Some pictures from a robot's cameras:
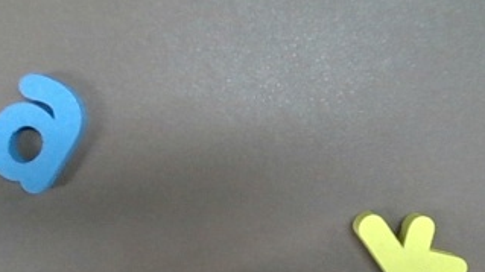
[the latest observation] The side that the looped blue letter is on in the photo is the left.
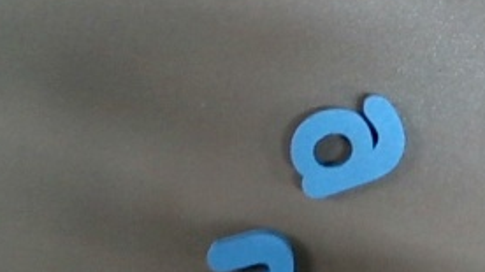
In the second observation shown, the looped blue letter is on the right.
